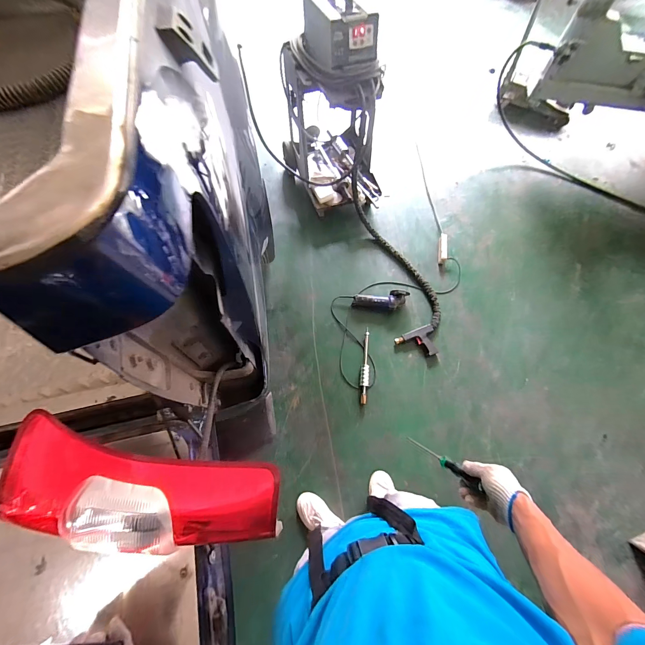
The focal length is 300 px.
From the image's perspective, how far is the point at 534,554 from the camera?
1.388 feet

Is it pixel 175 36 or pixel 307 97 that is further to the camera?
pixel 307 97

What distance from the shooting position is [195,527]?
0.436m

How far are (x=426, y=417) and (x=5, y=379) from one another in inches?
54.81

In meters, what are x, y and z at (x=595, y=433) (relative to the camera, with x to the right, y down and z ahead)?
(1.239, 0.502, 1.368)

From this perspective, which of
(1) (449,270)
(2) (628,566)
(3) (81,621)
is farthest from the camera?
(1) (449,270)

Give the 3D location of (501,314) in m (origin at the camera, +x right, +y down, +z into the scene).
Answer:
(0.974, -0.041, 1.638)

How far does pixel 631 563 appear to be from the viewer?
3.770ft

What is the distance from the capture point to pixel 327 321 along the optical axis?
1600 millimetres

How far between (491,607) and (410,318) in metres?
1.356

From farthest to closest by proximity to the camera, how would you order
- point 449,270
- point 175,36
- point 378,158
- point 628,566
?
point 378,158 → point 449,270 → point 628,566 → point 175,36

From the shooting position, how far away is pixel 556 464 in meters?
1.320

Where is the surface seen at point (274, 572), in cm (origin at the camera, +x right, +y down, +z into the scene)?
(-17.9, 92.6, 111.5)

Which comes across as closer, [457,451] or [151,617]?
[151,617]

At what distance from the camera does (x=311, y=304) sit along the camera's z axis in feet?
5.367

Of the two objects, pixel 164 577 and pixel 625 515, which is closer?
pixel 164 577

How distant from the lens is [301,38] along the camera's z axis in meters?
1.299

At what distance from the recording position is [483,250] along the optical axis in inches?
71.11

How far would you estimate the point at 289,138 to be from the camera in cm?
180.8

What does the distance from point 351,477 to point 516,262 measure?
1555 mm

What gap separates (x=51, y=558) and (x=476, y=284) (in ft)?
6.165

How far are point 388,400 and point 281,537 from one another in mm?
708

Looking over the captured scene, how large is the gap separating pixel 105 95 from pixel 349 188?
5.315ft
